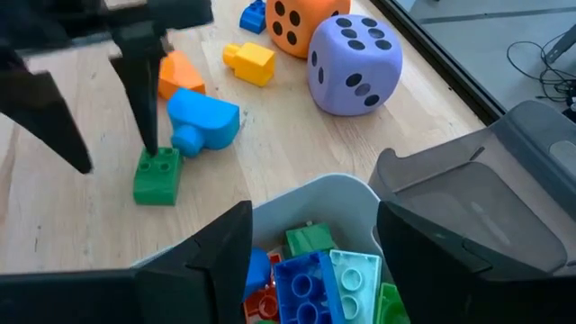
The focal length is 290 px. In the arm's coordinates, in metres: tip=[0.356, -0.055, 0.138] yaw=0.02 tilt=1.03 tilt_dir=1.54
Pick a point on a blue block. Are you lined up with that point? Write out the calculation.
Blue block: pixel (307, 289)
Spot straight below the gripper: (296, 276)
Error right in the image: about 0.006 m
Error up in the image: about -0.007 m
Image right, in the arm's axes = (cos(yaw), sin(yaw)) = (cos(0.02), sin(0.02)) = (1.000, 0.020)
Image up, in the arm's axes = (-sin(yaw), cos(yaw)) = (-0.020, 1.000)
Move = error right * image right + error up * image up = 0.006 * (1.000, 0.020) + (-0.007) * (-0.020, 1.000) = (0.006, -0.007) m
Goal = tip + move = (0.356, -0.055) + (0.006, -0.007) = (0.362, -0.062) m
Distance to move = sqrt(0.006^2 + (-0.007)^2) = 0.009 m
Lined up (within 0.02 m)? 0.009 < 0.02, so yes
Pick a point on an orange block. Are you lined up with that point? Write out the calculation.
Orange block: pixel (178, 73)
Spot straight below the gripper: (296, 276)
Error right in the image: about -0.115 m
Error up in the image: about 0.199 m
Image right, in the arm's axes = (cos(yaw), sin(yaw)) = (cos(0.02), sin(0.02)) = (1.000, 0.020)
Image up, in the arm's axes = (-sin(yaw), cos(yaw)) = (-0.020, 1.000)
Move = error right * image right + error up * image up = -0.115 * (1.000, 0.020) + 0.199 * (-0.020, 1.000) = (-0.119, 0.197) m
Goal = tip + move = (0.356, -0.055) + (-0.119, 0.197) = (0.237, 0.142) m
Distance to move = sqrt((-0.119)^2 + 0.197^2) = 0.230 m
Lined up (within 0.02 m)? 0.230 >= 0.02, so no
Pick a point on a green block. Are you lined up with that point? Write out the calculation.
Green block: pixel (157, 178)
Spot straight below the gripper: (296, 276)
Error right in the image: about -0.108 m
Error up in the image: about 0.082 m
Image right, in the arm's axes = (cos(yaw), sin(yaw)) = (cos(0.02), sin(0.02)) = (1.000, 0.020)
Image up, in the arm's axes = (-sin(yaw), cos(yaw)) = (-0.020, 1.000)
Move = error right * image right + error up * image up = -0.108 * (1.000, 0.020) + 0.082 * (-0.020, 1.000) = (-0.110, 0.080) m
Goal = tip + move = (0.356, -0.055) + (-0.110, 0.080) = (0.246, 0.025) m
Distance to move = sqrt((-0.110)^2 + 0.080^2) = 0.136 m
Lined up (within 0.02 m)? 0.136 >= 0.02, so no
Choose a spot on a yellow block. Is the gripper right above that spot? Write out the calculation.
Yellow block: pixel (248, 58)
Spot straight below the gripper: (296, 276)
Error right in the image: about -0.047 m
Error up in the image: about 0.234 m
Image right, in the arm's axes = (cos(yaw), sin(yaw)) = (cos(0.02), sin(0.02)) = (1.000, 0.020)
Image up, in the arm's axes = (-sin(yaw), cos(yaw)) = (-0.020, 1.000)
Move = error right * image right + error up * image up = -0.047 * (1.000, 0.020) + 0.234 * (-0.020, 1.000) = (-0.052, 0.233) m
Goal = tip + move = (0.356, -0.055) + (-0.052, 0.233) = (0.304, 0.178) m
Distance to move = sqrt((-0.052)^2 + 0.233^2) = 0.239 m
Lined up (within 0.02 m)? 0.239 >= 0.02, so no
